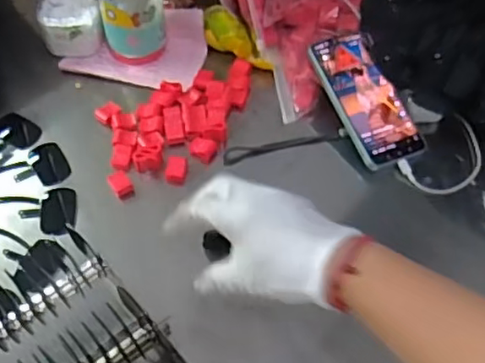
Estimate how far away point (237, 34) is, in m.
0.722
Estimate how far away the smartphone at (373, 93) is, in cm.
66.2
